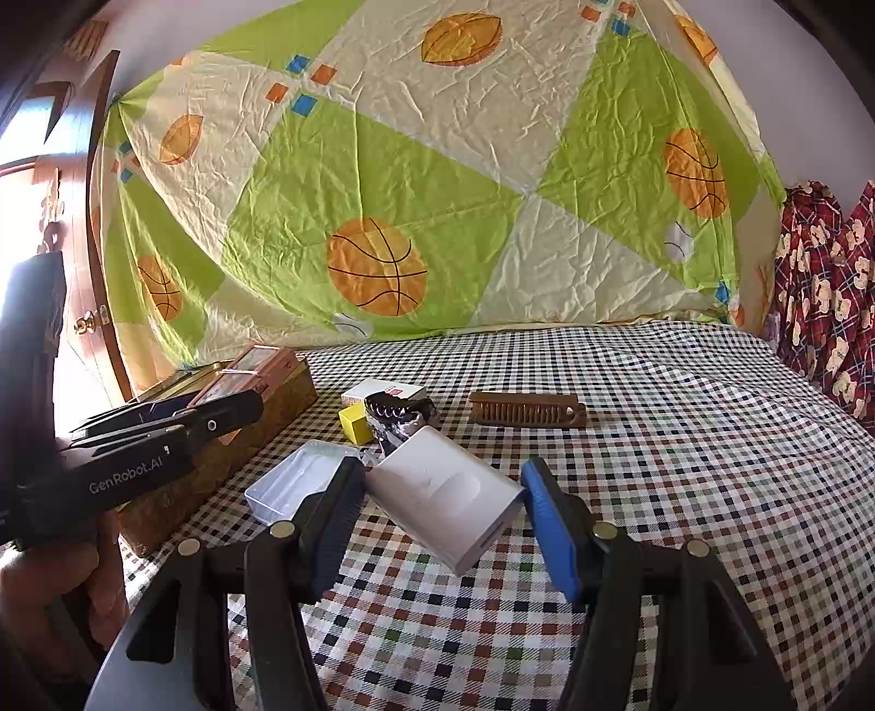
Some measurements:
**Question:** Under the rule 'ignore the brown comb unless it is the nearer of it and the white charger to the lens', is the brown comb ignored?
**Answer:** Yes

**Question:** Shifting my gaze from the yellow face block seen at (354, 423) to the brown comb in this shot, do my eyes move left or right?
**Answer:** Right

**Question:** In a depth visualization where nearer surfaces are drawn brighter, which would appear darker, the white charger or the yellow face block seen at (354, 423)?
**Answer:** The yellow face block

